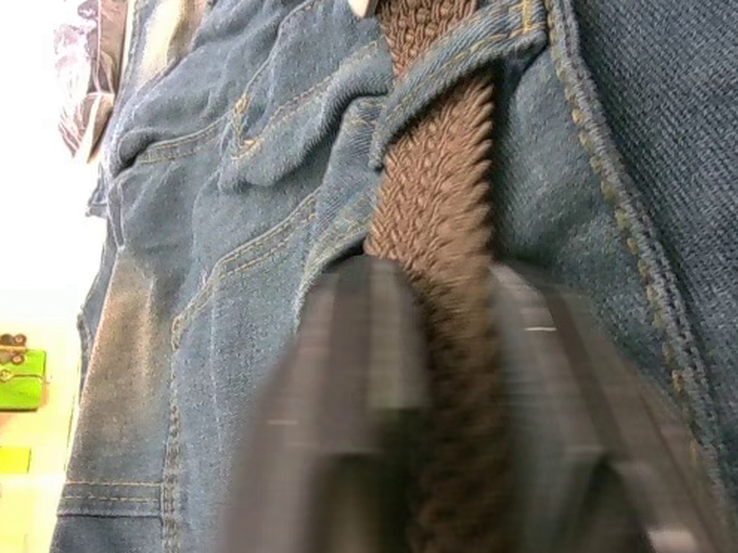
Between the spot at pixel 554,191 and the spot at pixel 229,162, the one that comes first in depth is the spot at pixel 554,191.
The range from the camera to the spot at pixel 688,30 is 3.4 inches.
The camera is separated from the spot at pixel 518,95 by 3.5 inches.
The vector from the spot at pixel 554,191 to the spot at pixel 487,204 has a length of 0.4 inches.
The photo places the spot at pixel 496,400 at a depth of 2.8 inches.
